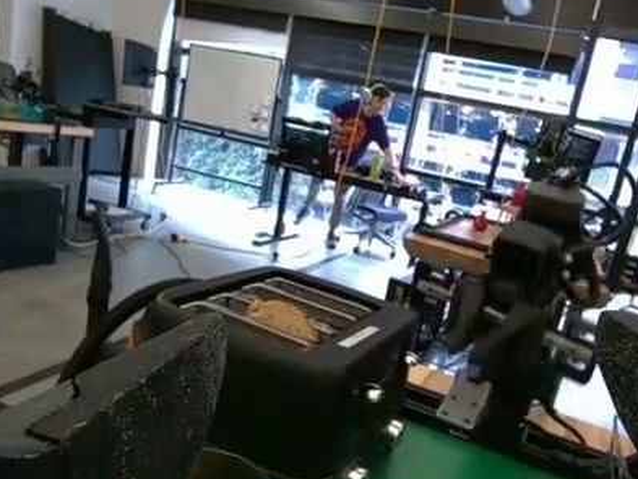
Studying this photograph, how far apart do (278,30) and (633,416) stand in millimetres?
5267

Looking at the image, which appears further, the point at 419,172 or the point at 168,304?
the point at 419,172

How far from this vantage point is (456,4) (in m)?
4.469

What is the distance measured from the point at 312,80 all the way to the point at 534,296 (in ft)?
15.387

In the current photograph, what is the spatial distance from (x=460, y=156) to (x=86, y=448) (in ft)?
14.982

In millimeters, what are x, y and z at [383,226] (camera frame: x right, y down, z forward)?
(582, -115, 4615)

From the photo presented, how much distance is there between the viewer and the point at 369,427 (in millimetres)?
515

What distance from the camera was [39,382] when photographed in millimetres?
2154

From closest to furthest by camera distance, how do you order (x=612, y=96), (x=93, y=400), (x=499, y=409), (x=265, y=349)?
(x=93, y=400) < (x=265, y=349) < (x=499, y=409) < (x=612, y=96)

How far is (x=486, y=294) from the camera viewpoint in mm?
477

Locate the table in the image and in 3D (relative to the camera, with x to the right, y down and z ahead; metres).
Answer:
(453, 252), at (0.533, 0.051, 2.030)

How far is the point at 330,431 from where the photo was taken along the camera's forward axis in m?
0.439

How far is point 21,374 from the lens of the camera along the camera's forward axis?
218.7 cm

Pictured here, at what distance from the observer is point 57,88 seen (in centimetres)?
366.2

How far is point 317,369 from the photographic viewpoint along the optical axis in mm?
438

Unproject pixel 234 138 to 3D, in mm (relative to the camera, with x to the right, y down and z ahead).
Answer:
(-772, -937, 4985)

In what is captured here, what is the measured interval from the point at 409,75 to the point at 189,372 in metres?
4.826

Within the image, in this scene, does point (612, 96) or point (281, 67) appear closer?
point (612, 96)
